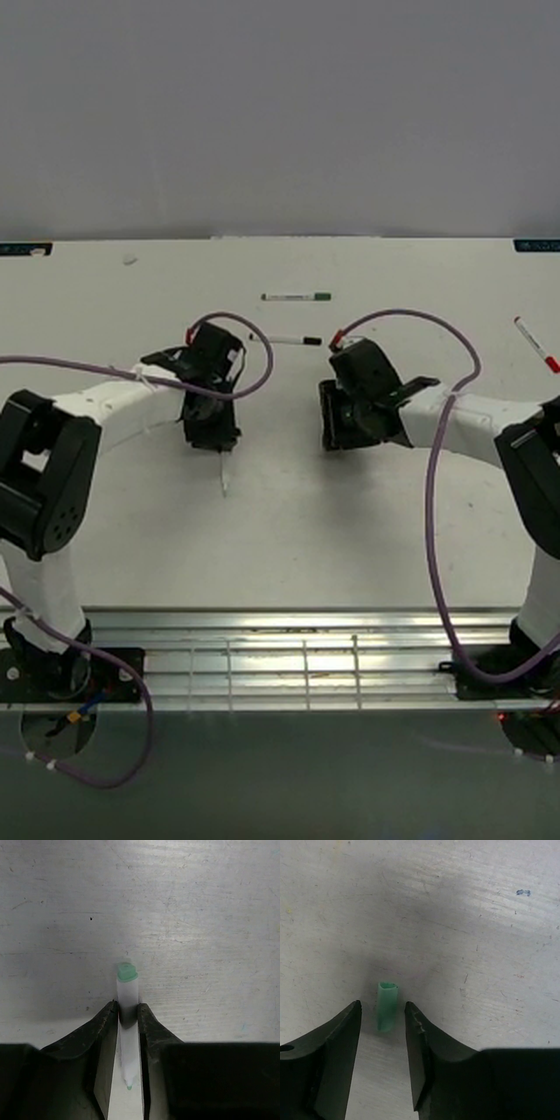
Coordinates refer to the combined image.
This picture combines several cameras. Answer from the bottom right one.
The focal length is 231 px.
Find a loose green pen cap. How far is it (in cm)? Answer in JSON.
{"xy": [387, 1009], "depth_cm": 14.6}
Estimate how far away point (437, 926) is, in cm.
13.1
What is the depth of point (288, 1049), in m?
0.07
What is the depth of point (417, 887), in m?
0.13
